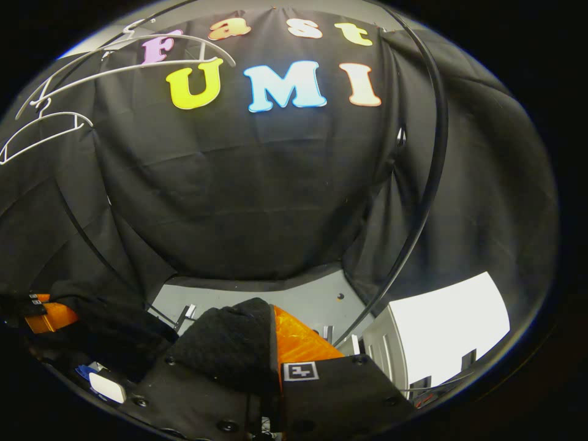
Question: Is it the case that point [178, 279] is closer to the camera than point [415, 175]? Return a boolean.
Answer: false

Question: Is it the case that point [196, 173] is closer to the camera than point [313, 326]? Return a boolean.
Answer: true

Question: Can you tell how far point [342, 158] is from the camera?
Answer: roughly 839 mm

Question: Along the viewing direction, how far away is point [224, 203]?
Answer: roughly 855 mm

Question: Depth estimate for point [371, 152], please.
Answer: roughly 853 mm

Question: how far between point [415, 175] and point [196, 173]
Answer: roughly 980 mm

